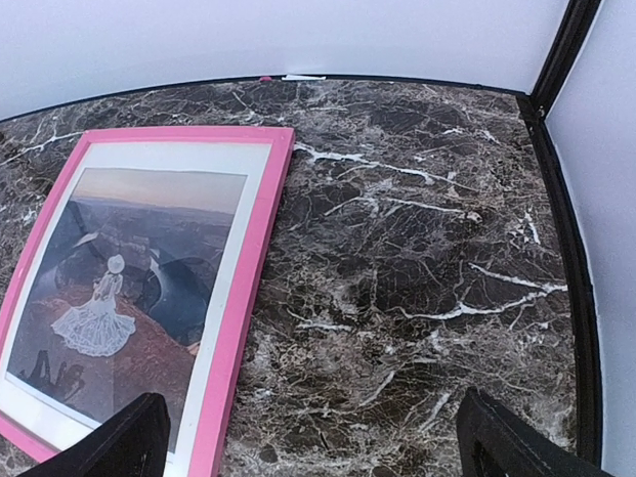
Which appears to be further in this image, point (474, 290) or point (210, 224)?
point (210, 224)

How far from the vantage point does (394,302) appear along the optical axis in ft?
1.029

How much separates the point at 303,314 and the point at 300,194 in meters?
0.130

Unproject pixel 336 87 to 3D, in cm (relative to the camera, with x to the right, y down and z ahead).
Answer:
(2.6, -20.8, 45.3)

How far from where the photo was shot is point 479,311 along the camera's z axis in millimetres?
302

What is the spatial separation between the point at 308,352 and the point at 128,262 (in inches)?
8.45

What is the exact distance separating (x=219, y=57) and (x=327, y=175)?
0.896ft

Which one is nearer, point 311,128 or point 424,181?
point 424,181

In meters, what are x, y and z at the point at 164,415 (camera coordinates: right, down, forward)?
(-0.048, 0.055, 0.092)

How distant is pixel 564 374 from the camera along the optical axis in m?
0.264

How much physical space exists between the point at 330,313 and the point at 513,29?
0.443 meters

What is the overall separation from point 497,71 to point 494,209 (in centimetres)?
24.7

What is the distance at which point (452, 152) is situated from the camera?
0.390 metres

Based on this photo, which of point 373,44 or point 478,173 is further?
point 373,44

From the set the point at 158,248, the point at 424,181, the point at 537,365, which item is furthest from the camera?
the point at 424,181

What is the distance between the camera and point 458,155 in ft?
1.269

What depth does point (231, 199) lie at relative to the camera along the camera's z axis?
367 mm

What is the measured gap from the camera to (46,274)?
34.0 centimetres

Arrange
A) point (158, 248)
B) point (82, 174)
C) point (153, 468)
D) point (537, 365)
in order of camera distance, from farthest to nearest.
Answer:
point (82, 174) → point (158, 248) → point (537, 365) → point (153, 468)

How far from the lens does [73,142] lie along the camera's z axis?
1.505ft

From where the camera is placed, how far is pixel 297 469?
9.88 inches

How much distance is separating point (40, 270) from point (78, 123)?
28.1 centimetres

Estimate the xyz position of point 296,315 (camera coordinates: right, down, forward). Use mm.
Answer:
(-20, 70, 315)
